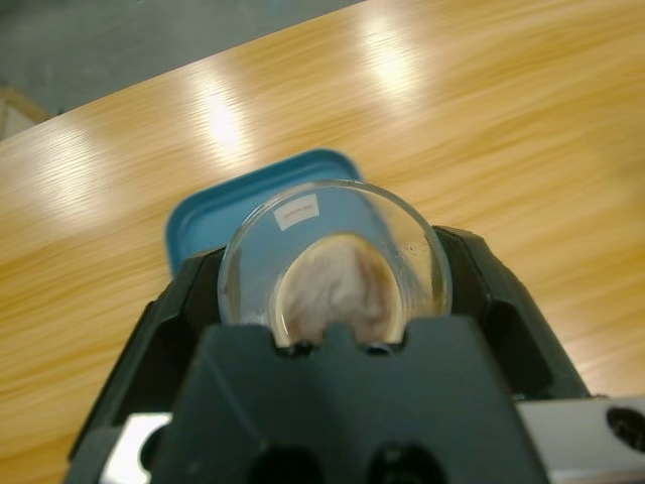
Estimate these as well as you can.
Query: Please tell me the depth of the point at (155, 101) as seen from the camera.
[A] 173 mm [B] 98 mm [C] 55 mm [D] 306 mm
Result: [D]
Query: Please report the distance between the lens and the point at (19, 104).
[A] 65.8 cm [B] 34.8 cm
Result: [A]
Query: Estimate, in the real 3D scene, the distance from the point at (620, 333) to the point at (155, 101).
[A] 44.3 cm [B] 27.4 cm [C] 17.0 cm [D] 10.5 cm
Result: [A]
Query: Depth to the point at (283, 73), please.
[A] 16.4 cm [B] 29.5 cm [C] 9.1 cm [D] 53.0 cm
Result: [B]
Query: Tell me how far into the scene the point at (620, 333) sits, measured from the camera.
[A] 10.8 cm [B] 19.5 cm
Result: [B]
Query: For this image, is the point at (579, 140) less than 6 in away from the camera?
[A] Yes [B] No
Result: [B]
